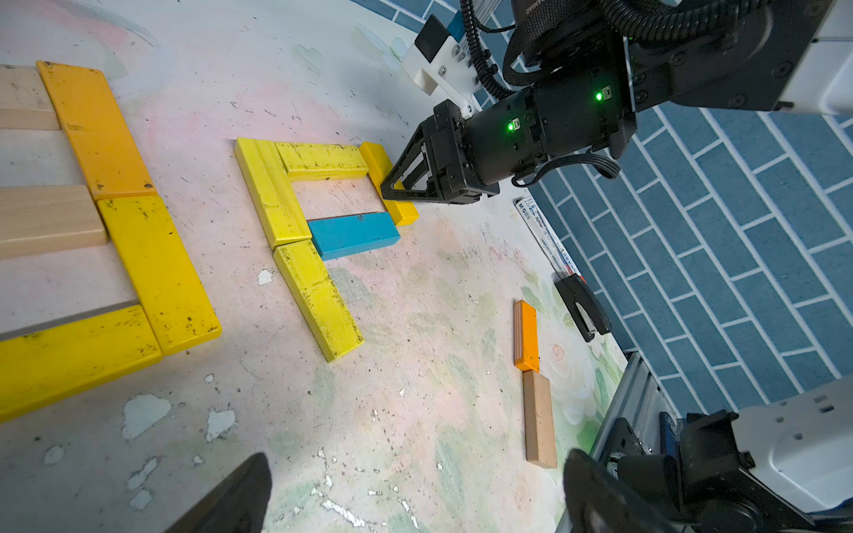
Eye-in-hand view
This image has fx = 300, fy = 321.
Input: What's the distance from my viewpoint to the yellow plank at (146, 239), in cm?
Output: 17.4
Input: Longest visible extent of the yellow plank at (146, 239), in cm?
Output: 9.2
